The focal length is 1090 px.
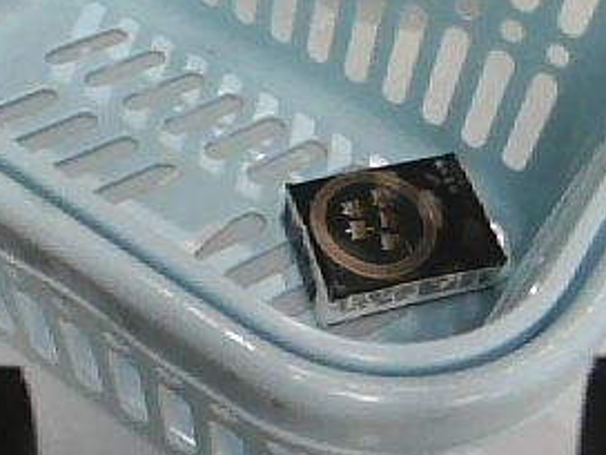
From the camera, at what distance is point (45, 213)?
228 millimetres

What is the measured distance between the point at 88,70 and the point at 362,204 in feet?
0.477

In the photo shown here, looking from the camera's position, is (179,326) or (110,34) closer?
(179,326)

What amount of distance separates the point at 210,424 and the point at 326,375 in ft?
0.393

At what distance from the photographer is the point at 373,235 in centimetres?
41.2

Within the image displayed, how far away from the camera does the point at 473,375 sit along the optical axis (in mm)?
217

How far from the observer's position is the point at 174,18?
1.627ft

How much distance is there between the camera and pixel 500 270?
1.383 ft

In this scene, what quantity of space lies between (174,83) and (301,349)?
0.283m

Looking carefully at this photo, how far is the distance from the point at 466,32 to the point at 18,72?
0.649ft

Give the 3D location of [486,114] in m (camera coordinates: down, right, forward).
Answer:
(-0.046, 0.074, 0.443)

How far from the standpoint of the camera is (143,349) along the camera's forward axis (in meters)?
0.235

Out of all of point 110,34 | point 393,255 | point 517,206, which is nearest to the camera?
point 393,255

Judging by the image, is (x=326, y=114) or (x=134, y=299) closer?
(x=134, y=299)

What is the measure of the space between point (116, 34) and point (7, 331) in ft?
0.524

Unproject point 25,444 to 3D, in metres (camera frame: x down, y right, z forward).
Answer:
(0.021, -0.026, 0.106)

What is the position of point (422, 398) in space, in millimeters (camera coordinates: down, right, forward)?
(32, 23, 213)

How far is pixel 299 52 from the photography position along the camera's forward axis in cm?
46.9

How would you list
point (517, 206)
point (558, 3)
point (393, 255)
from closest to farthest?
point (558, 3) < point (393, 255) < point (517, 206)

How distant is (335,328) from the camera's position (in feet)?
1.362

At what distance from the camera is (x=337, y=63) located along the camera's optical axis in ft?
1.507

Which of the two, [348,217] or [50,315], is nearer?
[50,315]

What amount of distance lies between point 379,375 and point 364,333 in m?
0.204
